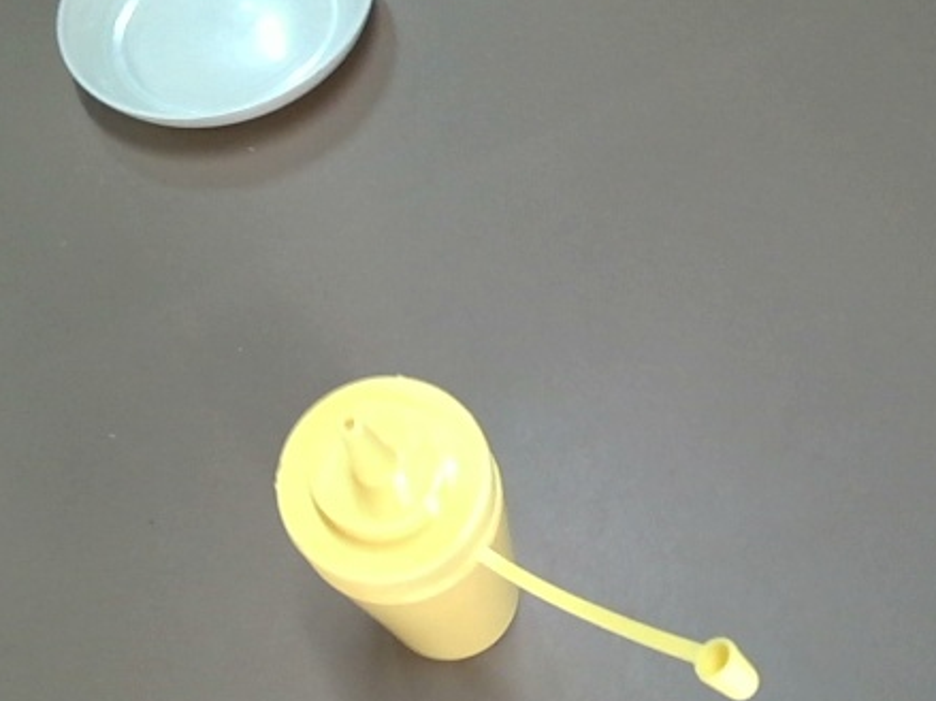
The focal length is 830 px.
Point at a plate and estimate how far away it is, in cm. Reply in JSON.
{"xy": [186, 28], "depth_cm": 51.9}
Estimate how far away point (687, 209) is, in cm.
43.9
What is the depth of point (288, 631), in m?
0.380
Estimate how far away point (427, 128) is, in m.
0.476
